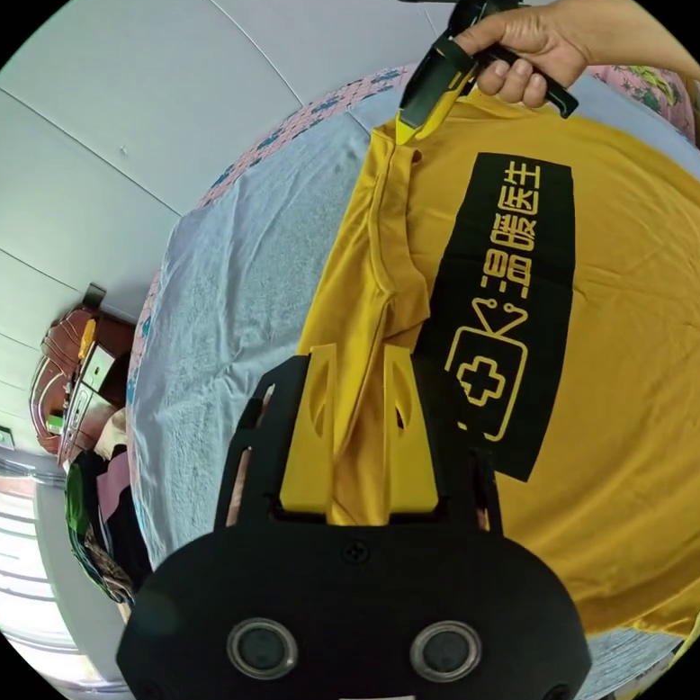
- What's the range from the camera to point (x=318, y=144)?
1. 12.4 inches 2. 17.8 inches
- 2. 17.8 inches
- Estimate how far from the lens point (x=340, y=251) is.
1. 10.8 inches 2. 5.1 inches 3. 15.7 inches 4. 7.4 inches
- 1. 10.8 inches
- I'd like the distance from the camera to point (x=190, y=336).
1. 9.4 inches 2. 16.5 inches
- 2. 16.5 inches
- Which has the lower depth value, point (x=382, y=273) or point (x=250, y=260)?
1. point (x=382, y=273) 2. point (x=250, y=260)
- 1. point (x=382, y=273)
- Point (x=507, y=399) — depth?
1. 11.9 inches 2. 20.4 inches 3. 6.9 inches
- 3. 6.9 inches
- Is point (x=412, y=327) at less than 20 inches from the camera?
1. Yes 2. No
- 1. Yes
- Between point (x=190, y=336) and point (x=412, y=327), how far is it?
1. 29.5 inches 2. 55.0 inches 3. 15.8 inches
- 3. 15.8 inches
